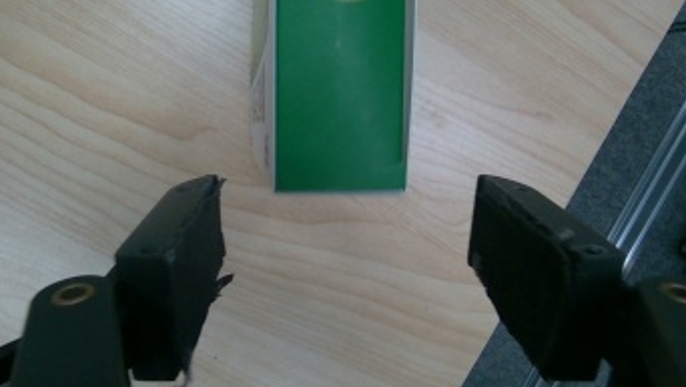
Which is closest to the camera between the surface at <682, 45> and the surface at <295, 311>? surface at <295, 311>
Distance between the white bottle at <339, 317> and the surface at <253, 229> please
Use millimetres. White bottle not visible
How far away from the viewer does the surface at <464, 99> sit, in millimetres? 241
